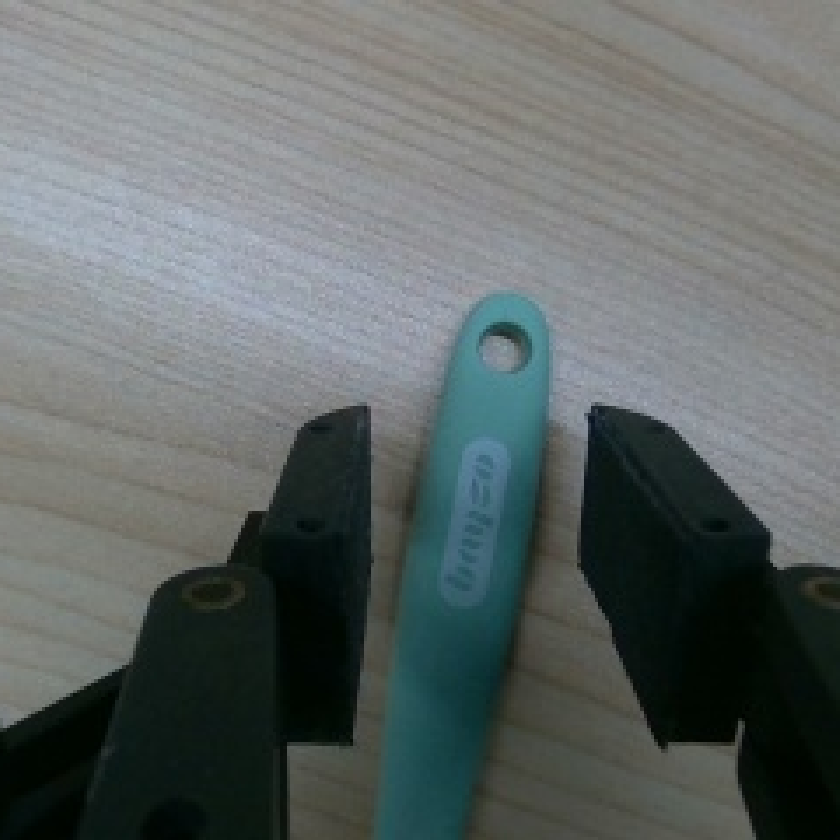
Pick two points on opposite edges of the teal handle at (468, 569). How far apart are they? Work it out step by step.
Actual span ≈ 1.7 cm
Opposite edges: (409, 560), (523, 578)
Apparent span = √((523 - 409)² + (578 - 560)²) = 115 px
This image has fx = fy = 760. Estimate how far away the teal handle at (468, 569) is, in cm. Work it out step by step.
Depth = focal length × actual span / apparent span = 760 × 1.7 / 115 = 11.2 cm
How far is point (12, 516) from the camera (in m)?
0.12
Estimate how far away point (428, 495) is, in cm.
11.5
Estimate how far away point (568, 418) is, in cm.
12.0
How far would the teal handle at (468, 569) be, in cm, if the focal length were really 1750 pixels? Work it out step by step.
Depth = focal length × actual span / apparent span = 1750 × 1.7 / 115 = 25.9 cm
